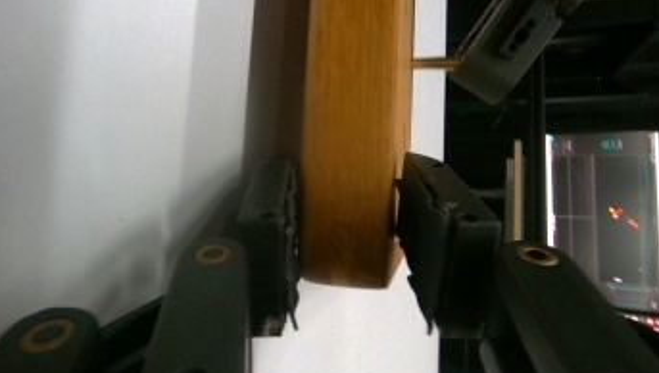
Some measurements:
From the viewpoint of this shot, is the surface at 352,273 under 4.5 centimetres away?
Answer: nope
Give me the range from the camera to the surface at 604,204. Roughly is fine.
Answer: 173 centimetres
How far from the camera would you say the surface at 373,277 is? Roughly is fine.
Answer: 9 centimetres
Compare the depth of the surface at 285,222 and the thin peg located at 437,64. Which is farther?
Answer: the thin peg located at 437,64
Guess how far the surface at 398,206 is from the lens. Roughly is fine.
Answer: 10 centimetres
